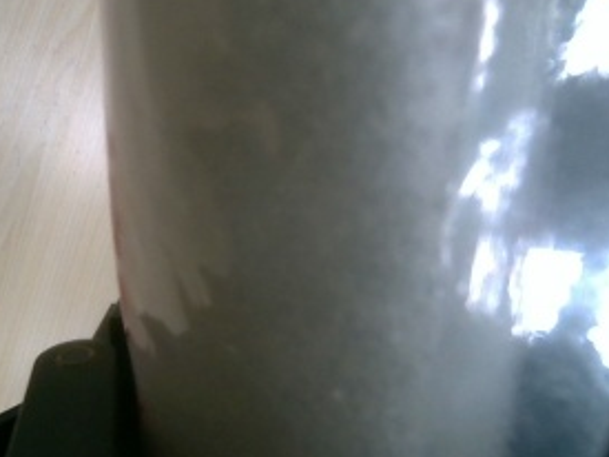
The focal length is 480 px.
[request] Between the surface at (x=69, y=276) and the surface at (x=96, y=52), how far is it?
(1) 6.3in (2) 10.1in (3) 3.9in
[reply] 1
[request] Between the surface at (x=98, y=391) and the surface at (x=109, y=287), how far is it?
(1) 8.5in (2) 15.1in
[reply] 2
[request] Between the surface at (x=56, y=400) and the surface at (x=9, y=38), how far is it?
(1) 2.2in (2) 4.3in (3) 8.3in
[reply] 3
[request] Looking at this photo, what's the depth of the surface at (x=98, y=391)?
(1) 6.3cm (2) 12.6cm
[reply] 1
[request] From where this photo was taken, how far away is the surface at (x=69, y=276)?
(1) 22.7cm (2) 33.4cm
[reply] 2
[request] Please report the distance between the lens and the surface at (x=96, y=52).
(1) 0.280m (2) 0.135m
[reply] 1
